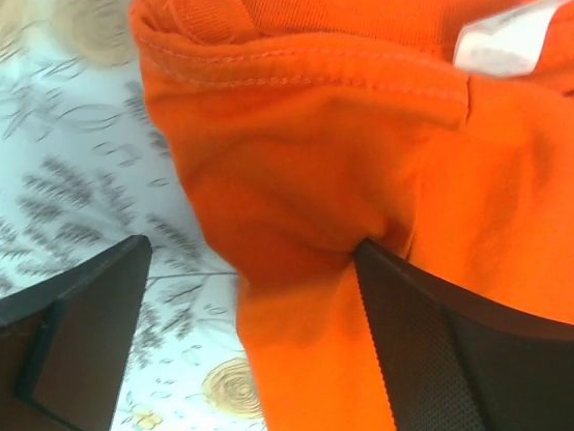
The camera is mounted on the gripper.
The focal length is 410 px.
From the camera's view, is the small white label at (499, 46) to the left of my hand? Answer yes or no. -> no
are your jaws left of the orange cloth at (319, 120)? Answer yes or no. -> yes
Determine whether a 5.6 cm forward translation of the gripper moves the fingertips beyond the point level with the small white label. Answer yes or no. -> yes
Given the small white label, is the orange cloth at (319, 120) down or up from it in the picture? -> down
